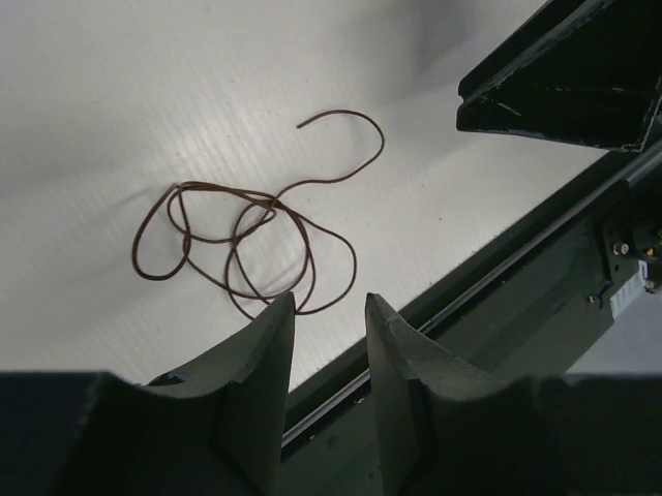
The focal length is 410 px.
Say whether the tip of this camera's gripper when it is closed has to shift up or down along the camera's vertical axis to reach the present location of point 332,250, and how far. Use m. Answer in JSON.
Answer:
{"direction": "up", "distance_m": 0.022}

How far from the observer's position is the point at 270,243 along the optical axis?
0.23 m

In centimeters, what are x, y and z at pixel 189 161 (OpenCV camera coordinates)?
(-7.2, -5.0, 20.5)

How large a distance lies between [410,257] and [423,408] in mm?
226

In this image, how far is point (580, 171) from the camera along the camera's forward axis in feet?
1.15

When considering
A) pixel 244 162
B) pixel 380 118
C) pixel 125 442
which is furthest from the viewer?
pixel 380 118

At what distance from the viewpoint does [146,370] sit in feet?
0.71

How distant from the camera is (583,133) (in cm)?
18.3

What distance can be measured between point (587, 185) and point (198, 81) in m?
0.34

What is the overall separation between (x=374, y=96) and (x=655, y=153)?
0.34m

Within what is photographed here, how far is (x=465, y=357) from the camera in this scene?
319 mm

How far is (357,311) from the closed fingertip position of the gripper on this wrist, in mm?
124

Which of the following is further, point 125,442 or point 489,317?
point 489,317

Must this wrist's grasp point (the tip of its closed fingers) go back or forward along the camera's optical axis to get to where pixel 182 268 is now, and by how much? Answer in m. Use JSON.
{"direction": "forward", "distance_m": 0.065}

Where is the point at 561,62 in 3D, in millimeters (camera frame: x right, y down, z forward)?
(100, -85, 170)

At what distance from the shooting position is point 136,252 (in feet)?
0.67

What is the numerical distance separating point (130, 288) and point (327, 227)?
11.4 centimetres

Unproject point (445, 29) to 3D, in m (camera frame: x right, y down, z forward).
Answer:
(0.074, -0.149, 0.256)

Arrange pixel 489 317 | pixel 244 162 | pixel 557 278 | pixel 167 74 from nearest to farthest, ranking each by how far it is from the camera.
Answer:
pixel 167 74
pixel 244 162
pixel 489 317
pixel 557 278

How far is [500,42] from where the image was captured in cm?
27.8

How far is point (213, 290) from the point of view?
0.22 metres

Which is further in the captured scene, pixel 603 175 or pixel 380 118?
pixel 603 175

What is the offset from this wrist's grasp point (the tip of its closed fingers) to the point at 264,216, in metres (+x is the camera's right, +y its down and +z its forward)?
(-0.035, -0.041, 0.076)

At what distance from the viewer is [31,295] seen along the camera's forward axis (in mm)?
186

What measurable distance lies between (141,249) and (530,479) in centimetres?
20.4

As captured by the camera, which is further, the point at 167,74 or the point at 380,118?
the point at 380,118

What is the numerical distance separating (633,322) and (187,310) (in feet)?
1.53
